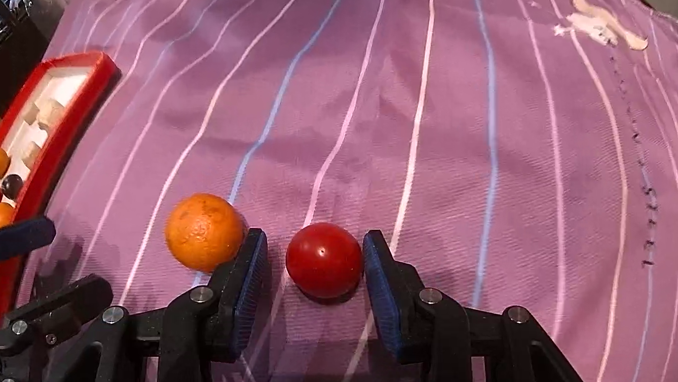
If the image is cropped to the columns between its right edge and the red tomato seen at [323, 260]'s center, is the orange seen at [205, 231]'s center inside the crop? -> No
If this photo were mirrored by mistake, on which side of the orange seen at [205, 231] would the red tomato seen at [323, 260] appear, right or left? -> Left
